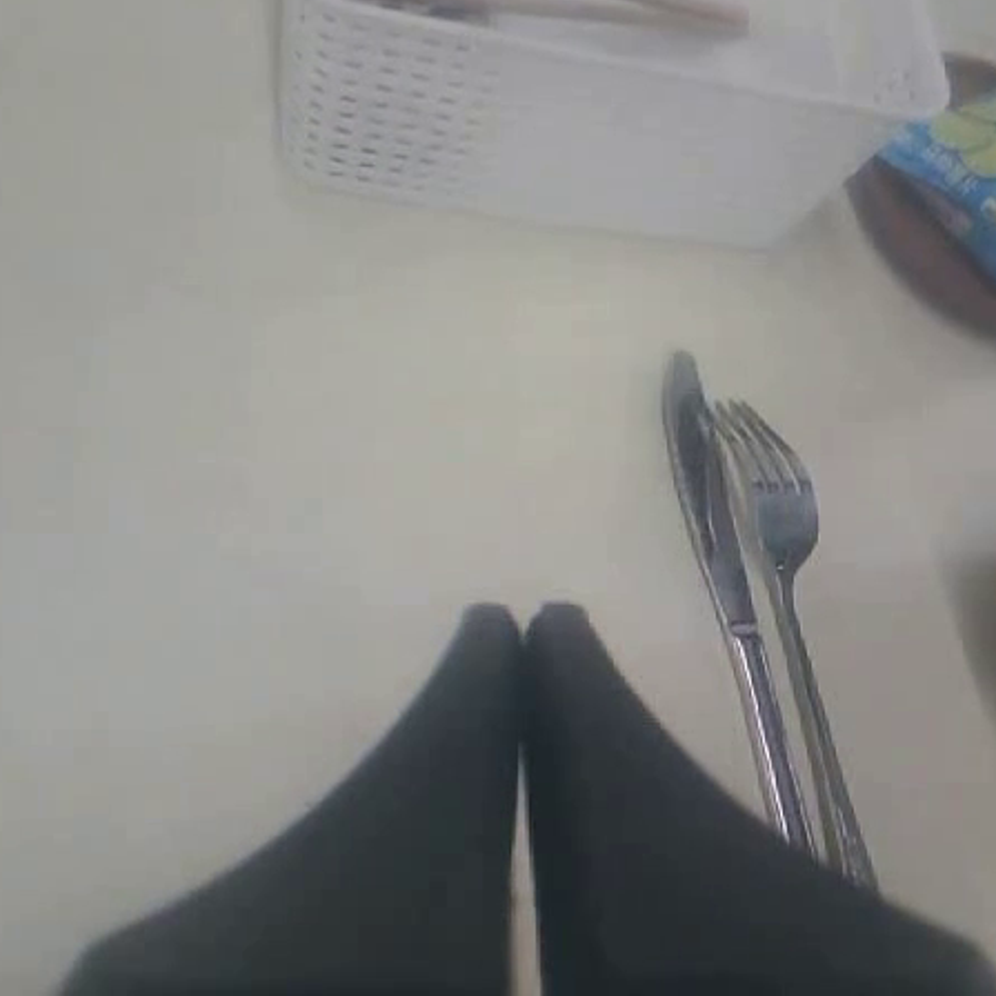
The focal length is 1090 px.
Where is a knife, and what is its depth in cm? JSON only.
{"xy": [701, 485], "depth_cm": 37.1}
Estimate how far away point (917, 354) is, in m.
0.447
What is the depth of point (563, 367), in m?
0.390
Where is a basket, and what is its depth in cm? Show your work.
Pixel: (563, 123)
Opposite edges: (281, 87), (945, 87)
Apparent span = 945 - 281 = 664 px
Actual span ≈ 22.0 cm
Depth = focal length · actual span / apparent span = 1090 · 22.0 / 664 = 36.1 cm
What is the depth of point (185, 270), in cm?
36.1
